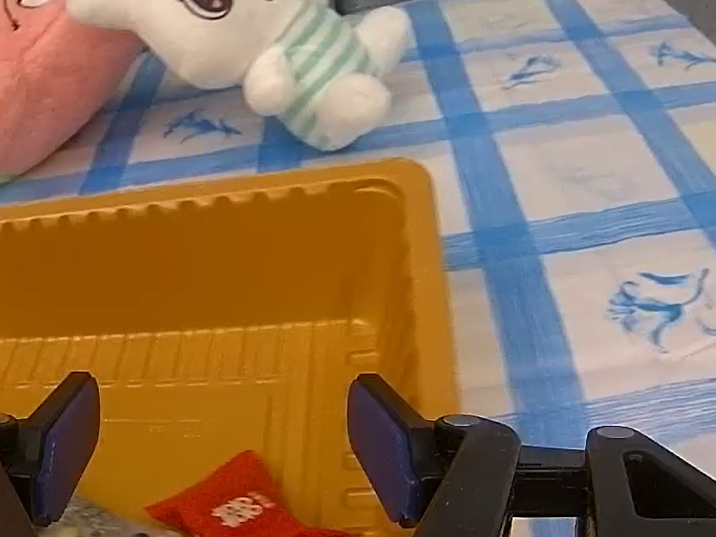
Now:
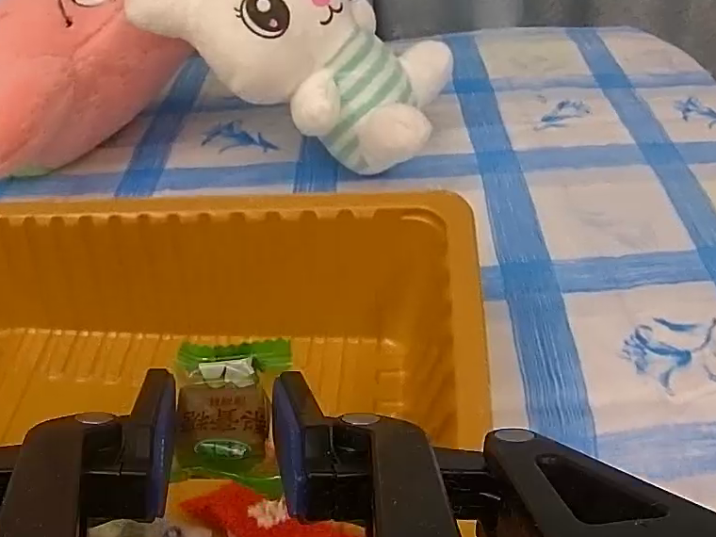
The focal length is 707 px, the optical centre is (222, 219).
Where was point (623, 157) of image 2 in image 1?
[598, 109]
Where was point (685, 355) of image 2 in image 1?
[676, 309]
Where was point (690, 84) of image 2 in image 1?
[663, 28]
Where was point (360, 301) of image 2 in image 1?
[324, 283]
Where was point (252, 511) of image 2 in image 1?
[217, 511]
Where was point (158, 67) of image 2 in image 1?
[110, 62]
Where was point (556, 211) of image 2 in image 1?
[531, 170]
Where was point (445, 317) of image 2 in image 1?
[406, 292]
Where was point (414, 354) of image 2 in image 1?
[384, 333]
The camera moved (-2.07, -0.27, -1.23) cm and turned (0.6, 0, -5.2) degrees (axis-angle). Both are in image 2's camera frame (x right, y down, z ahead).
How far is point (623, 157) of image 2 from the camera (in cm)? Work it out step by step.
In image 1: (598, 109)
Lens distortion: too large to triangulate
Estimated depth ≈ 39.8 cm
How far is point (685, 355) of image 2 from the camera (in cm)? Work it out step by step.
In image 1: (676, 309)
Lens distortion: too large to triangulate
Estimated depth ≈ 27.0 cm
